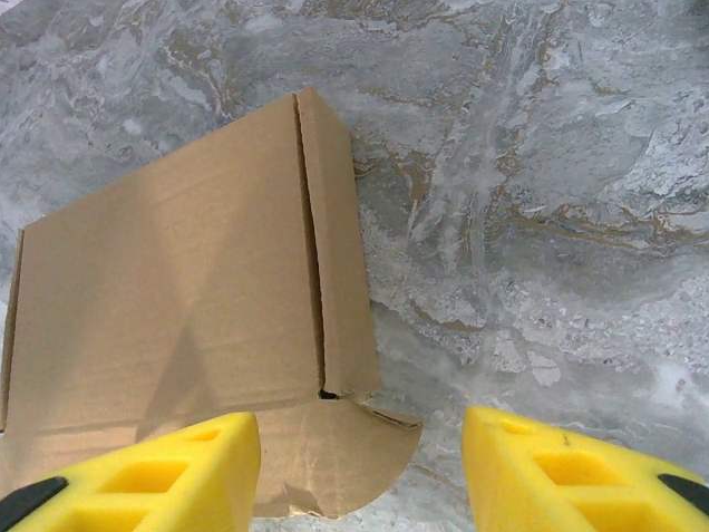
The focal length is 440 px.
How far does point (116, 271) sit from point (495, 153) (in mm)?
241

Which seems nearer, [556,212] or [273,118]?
[556,212]

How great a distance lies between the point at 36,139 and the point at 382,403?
502 millimetres

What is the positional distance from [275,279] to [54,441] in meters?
0.194

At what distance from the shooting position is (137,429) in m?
0.239

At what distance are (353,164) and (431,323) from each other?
110 mm

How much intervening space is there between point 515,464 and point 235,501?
0.050 metres

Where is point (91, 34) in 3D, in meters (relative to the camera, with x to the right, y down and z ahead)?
(-0.288, -0.254, 0.473)

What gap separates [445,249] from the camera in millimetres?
230

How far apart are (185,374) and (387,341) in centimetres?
10.9

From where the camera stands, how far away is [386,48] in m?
0.276

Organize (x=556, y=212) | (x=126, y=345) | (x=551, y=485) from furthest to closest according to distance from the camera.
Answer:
1. (x=126, y=345)
2. (x=556, y=212)
3. (x=551, y=485)

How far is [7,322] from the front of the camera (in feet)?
1.085

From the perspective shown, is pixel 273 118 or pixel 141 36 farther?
pixel 141 36

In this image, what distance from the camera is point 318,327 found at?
199mm

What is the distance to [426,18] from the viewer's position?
266 millimetres

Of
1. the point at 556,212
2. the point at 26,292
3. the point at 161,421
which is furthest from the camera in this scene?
the point at 26,292

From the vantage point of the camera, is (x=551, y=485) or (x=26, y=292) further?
(x=26, y=292)

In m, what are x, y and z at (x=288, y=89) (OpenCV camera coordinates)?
(-0.047, -0.126, 0.310)

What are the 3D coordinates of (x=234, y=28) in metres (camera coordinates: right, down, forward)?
(-0.098, -0.195, 0.354)

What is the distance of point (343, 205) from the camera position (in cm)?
23.4

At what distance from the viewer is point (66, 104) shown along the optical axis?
18.46 inches

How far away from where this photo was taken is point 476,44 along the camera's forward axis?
0.245 metres
